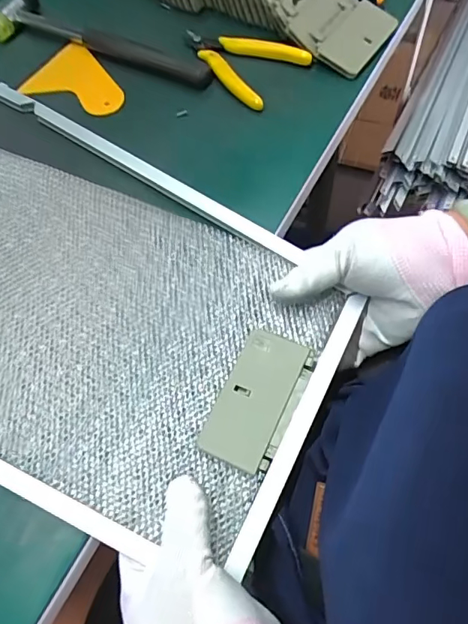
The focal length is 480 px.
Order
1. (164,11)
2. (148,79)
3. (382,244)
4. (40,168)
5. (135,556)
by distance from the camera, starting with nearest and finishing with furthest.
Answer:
(135,556), (382,244), (40,168), (148,79), (164,11)

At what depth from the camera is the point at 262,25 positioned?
0.45 meters

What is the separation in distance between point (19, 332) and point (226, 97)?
0.864 feet

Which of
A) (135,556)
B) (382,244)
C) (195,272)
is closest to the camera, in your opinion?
(135,556)

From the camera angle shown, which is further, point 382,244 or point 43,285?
point 43,285

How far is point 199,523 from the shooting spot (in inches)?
9.82

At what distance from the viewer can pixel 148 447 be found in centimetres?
29.5

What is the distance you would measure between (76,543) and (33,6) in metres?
0.50

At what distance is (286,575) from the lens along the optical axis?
0.27 meters

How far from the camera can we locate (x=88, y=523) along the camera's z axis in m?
0.27

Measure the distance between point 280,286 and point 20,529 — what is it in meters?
0.21

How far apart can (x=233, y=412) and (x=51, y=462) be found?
11.3 cm

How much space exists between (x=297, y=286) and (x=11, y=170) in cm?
25.8

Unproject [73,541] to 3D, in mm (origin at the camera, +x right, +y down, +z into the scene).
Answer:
(-91, 129, 271)

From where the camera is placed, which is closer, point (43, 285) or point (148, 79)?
point (43, 285)

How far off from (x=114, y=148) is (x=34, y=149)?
0.10 metres

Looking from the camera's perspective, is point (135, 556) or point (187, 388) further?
point (187, 388)

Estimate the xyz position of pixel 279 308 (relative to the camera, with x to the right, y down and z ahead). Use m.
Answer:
(0.031, -0.002, 0.326)

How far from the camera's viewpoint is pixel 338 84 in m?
0.42

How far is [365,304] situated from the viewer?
0.31 metres

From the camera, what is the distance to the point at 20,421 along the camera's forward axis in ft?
0.98

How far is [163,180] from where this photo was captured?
377 mm

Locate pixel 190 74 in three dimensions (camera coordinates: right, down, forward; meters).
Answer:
(-0.038, -0.211, 0.427)
